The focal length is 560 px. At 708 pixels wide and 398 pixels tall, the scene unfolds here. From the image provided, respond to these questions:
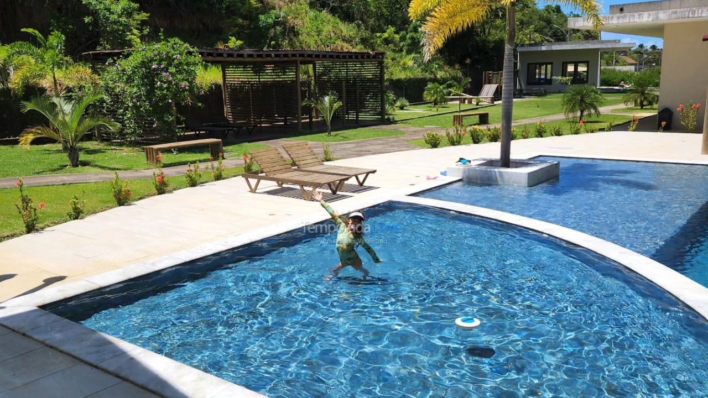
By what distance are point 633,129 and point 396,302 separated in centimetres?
1796

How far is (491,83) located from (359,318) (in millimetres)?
42070

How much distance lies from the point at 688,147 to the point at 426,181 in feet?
30.3

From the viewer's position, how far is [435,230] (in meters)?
8.46

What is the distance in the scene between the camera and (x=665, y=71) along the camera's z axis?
2144 cm

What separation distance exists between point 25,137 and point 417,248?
11.9m

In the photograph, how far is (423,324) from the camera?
216 inches

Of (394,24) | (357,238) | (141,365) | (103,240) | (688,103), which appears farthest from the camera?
(394,24)

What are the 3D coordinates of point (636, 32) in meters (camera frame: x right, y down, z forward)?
(13.21, -7.76, 26.00)

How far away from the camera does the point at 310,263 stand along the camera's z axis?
7.18 m

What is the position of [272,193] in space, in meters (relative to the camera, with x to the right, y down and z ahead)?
(-1.60, -0.11, 10.96)

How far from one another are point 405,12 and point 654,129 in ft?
113

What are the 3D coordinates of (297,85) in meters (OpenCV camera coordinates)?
(-2.33, -4.64, 22.84)

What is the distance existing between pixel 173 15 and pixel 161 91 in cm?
2304

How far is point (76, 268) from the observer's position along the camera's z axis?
6547mm

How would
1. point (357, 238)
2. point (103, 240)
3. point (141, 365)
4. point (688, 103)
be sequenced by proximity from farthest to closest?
point (688, 103) > point (103, 240) > point (357, 238) > point (141, 365)

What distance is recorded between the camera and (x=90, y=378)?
406 cm

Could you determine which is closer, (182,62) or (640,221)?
(640,221)

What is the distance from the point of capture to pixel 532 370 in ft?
15.2

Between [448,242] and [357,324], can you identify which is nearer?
[357,324]

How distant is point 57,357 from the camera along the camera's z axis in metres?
4.39

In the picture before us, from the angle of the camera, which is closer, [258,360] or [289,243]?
[258,360]

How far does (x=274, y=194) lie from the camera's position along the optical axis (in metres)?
10.9
